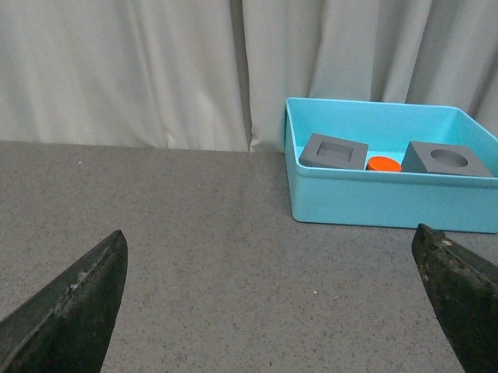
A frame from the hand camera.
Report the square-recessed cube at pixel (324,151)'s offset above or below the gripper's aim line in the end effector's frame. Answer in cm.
It's 16.3 centimetres down.
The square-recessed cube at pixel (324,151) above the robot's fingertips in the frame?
Yes.
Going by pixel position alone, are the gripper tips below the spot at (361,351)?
No.
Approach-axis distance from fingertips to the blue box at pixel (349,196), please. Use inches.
Around 12.2 inches to go.
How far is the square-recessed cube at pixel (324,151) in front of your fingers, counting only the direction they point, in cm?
39.5 centimetres from the fingertips.
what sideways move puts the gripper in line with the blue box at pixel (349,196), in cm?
Approximately 14.9 centimetres to the right.
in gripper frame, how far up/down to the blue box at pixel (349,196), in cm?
Move 19.1 centimetres down.
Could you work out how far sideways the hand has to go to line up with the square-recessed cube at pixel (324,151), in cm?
Estimate: 13.0 centimetres to the right.
